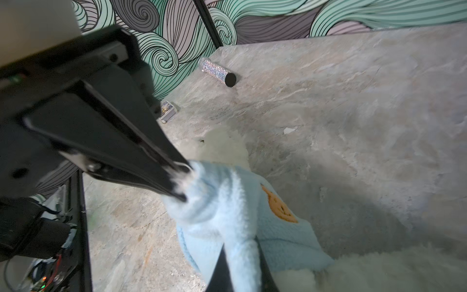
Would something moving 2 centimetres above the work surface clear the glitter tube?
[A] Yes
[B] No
B
